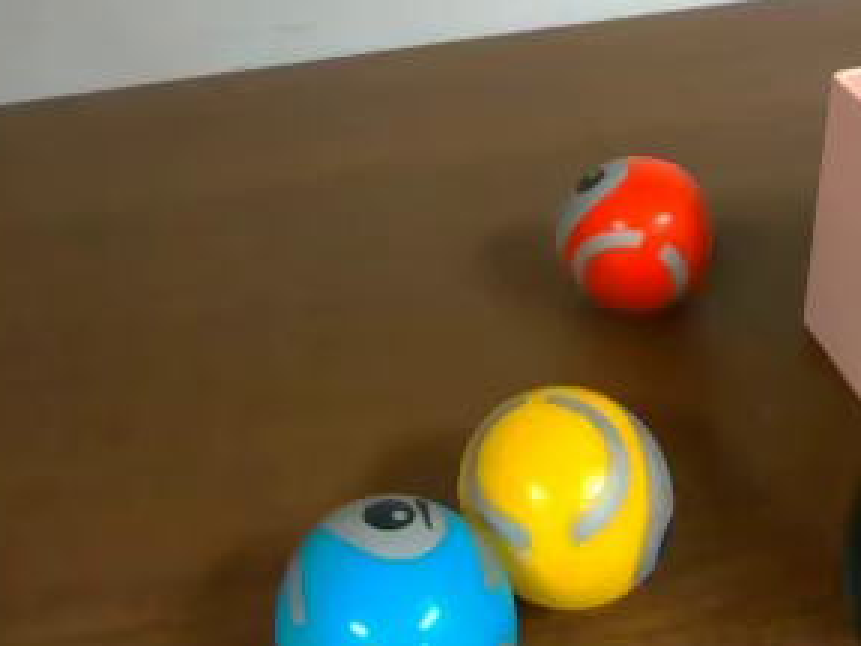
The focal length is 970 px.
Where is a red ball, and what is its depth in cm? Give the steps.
Pixel: (632, 237)
Opposite edges: (633, 157), (633, 309)
Span in pixels = 309 - 157 = 152 px
Real span ≈ 5.6 cm
Distance from the camera = focal length × real span / span in pixels = 970 × 5.6 / 152 = 35.7 cm
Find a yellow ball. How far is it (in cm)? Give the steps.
Pixel: (563, 465)
Opposite edges: (509, 399), (631, 587)
Span in pixels = √((631 - 509)² + (587 - 399)²) = 224 px
Real span ≈ 5.7 cm
Distance from the camera = focal length × real span / span in pixels = 970 × 5.7 / 224 = 24.7 cm
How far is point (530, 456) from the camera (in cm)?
25.2
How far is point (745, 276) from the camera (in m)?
0.387
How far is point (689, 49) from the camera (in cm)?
57.1
